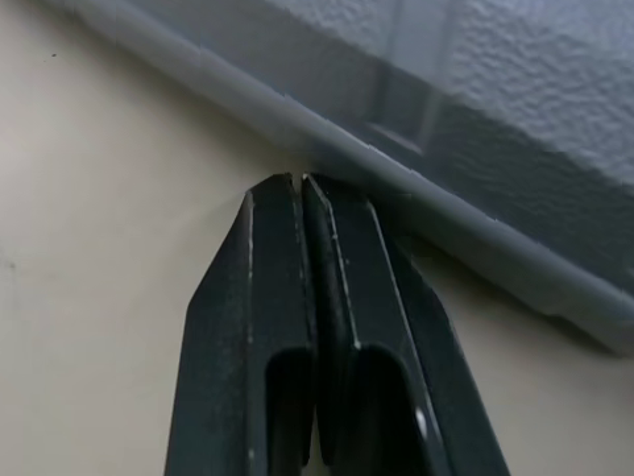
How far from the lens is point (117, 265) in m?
0.107

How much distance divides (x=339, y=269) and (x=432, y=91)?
0.079 feet

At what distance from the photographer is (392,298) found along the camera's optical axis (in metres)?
0.061

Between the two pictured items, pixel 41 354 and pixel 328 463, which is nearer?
pixel 328 463

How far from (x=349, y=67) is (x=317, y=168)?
0.026 meters

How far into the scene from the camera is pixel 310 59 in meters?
0.070

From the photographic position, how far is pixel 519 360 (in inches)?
3.46

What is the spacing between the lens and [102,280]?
0.347 ft

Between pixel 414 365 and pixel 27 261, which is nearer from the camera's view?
pixel 414 365

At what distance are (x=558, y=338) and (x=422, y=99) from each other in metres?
0.051

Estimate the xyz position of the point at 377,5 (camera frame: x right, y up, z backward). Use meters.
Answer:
(0.007, 0.028, -0.062)

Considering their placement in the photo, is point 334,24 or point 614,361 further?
point 614,361

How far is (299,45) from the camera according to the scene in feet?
0.227

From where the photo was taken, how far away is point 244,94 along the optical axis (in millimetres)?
84

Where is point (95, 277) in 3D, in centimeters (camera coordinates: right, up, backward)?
(-4.6, -0.8, -10.6)

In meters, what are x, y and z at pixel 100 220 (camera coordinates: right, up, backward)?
(-0.048, 0.004, -0.111)

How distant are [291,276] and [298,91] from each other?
2.9cm

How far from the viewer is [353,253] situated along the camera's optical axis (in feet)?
0.213

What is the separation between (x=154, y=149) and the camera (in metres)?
0.115

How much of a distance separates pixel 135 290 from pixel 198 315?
0.159 feet
